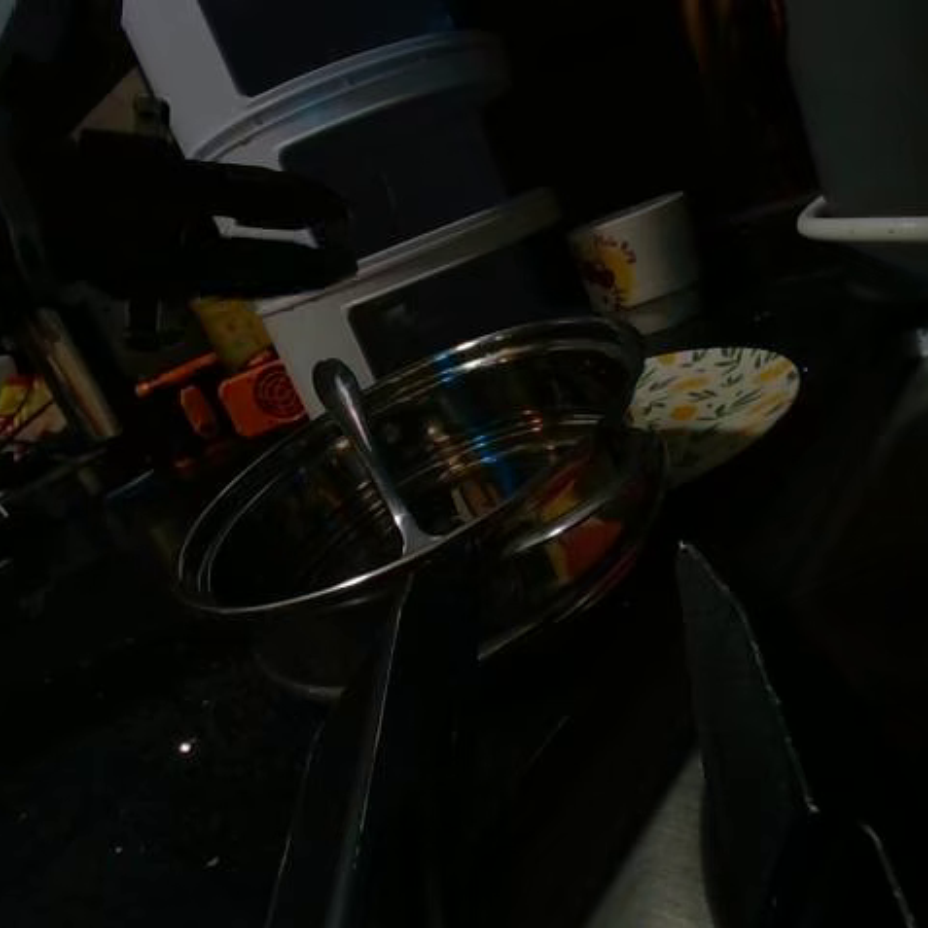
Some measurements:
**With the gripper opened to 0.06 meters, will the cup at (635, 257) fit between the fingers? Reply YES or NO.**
NO.

